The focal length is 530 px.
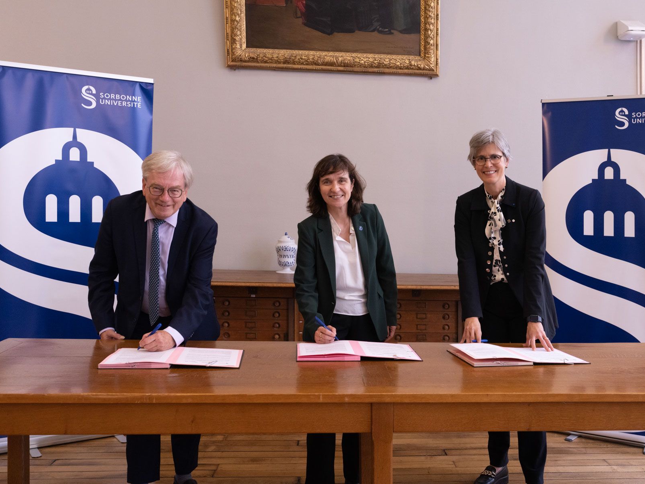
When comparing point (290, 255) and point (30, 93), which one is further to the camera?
point (290, 255)

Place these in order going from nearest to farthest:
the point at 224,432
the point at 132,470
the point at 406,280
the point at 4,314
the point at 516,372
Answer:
the point at 224,432
the point at 516,372
the point at 132,470
the point at 4,314
the point at 406,280

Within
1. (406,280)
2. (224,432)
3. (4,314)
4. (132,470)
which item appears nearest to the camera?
(224,432)

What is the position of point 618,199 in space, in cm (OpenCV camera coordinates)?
(173, -25, 307)

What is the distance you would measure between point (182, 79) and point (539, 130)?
2810 mm

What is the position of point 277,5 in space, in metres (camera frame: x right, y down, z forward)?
(-0.33, -1.75, 3.92)

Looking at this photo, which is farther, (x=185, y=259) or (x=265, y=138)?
(x=265, y=138)

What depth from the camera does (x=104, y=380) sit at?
157 cm

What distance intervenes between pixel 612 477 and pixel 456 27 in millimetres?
3236

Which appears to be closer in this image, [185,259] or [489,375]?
[489,375]

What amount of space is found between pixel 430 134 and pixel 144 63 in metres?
2.23

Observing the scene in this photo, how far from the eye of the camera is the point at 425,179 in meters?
4.15

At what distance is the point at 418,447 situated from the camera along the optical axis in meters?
3.05

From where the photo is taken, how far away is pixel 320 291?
2317 mm

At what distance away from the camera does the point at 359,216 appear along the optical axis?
237cm

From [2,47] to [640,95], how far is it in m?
4.23

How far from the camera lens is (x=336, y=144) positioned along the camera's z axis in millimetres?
4120

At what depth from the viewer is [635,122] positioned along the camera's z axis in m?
3.06

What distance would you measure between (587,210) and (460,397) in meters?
2.12

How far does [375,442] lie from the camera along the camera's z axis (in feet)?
4.91

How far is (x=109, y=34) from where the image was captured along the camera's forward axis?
155 inches

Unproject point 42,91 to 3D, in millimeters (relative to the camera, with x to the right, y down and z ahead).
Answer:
(-1533, -826, 2932)

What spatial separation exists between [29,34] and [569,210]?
389cm
